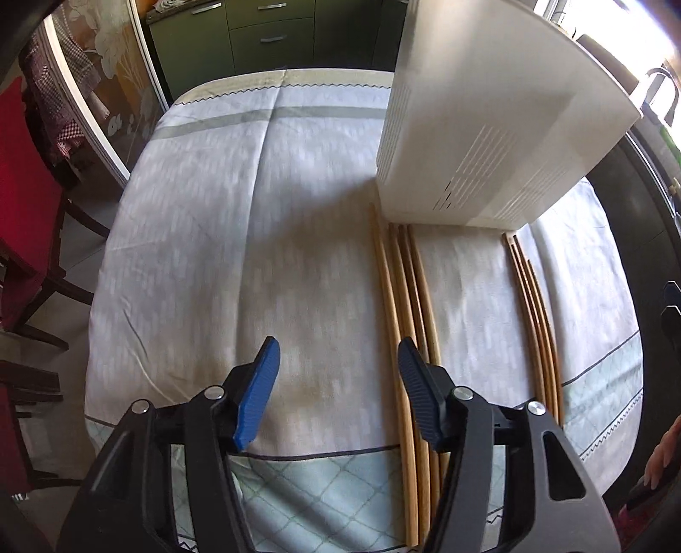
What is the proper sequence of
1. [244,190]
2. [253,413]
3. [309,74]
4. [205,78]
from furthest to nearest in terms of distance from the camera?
[205,78], [309,74], [244,190], [253,413]

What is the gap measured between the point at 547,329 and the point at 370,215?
0.169 m

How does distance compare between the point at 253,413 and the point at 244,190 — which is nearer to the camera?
the point at 253,413

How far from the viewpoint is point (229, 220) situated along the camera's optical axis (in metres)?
0.172

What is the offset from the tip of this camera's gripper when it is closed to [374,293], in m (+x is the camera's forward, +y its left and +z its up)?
(0.029, -0.022, 0.026)

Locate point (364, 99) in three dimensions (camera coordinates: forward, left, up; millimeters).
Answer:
(236, -29, 195)

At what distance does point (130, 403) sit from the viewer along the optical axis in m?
0.119

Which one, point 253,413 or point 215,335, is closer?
point 253,413

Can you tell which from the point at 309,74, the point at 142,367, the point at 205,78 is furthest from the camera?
the point at 205,78

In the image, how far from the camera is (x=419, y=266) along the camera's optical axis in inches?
6.47

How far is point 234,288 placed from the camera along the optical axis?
15.5 centimetres

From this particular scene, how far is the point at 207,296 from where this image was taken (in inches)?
5.97

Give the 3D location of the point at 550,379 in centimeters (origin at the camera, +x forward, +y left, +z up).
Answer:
(14.1, -16.3, -7.8)

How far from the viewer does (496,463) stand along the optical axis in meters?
0.122

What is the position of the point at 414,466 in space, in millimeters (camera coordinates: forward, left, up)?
(120, -45, -111)

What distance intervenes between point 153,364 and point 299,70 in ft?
1.169

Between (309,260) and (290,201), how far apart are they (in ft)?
0.161

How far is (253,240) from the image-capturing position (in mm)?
167

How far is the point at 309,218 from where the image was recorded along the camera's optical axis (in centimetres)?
17.5

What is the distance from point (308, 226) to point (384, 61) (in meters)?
1.662

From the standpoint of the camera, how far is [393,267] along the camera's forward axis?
166 millimetres

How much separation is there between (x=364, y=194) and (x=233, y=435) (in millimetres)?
172

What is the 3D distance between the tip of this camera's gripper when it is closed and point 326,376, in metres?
0.024

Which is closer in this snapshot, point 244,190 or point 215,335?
point 215,335

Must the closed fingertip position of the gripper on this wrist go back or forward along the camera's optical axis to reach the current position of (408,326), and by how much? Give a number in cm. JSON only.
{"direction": "forward", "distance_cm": 2.0}

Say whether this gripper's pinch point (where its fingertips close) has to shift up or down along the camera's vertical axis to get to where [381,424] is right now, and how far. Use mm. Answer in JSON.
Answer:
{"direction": "down", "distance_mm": 49}

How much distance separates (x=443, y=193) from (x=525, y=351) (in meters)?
0.128
